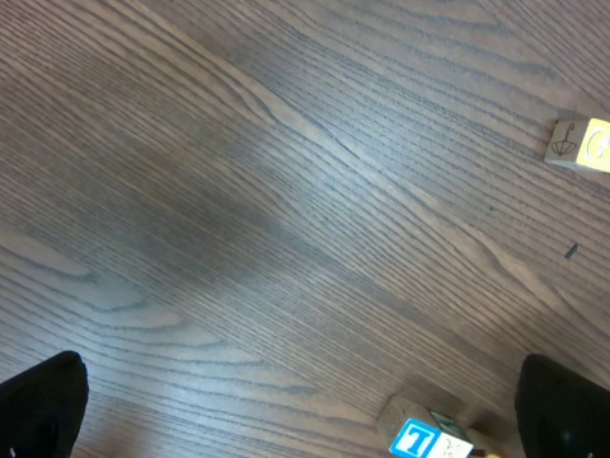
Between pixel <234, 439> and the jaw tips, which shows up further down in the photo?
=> pixel <234, 439>
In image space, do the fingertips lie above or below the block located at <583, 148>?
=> below
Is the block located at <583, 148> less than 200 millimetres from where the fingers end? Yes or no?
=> no
